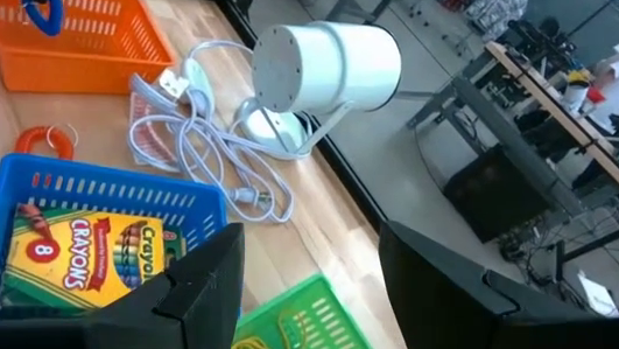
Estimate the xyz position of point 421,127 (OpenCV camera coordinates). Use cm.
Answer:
(94.2, -39.4, 330.1)

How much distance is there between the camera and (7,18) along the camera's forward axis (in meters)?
0.348

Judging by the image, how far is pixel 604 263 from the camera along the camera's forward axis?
351.0 centimetres

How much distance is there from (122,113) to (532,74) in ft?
9.112

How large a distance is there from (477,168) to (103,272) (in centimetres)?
273.1

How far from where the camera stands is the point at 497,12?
4633 millimetres

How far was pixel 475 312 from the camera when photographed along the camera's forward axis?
6.5cm

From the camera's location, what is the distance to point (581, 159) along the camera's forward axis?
8.343ft

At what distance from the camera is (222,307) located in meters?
0.079

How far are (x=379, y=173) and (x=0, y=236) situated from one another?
231.3 cm

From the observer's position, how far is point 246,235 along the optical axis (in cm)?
37.9

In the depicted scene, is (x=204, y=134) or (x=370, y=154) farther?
(x=370, y=154)

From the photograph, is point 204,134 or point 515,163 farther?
point 515,163

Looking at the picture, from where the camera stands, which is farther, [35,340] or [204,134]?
[204,134]

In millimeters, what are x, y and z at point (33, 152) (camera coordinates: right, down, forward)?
(-225, -18, 294)

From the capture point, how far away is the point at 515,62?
8.339 ft

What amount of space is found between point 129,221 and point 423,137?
10.312 ft
